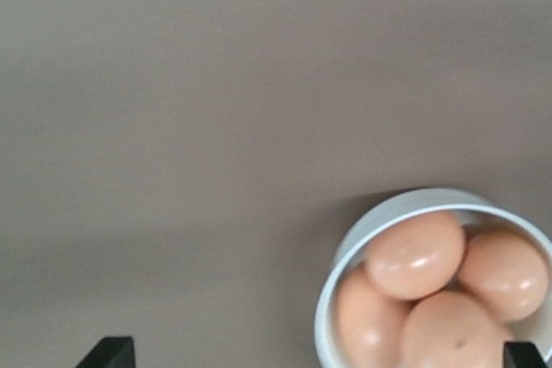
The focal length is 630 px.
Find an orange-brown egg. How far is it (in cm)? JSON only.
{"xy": [414, 257], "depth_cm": 27.5}
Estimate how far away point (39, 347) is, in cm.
31.7
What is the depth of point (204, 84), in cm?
28.5
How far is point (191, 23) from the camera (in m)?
0.276
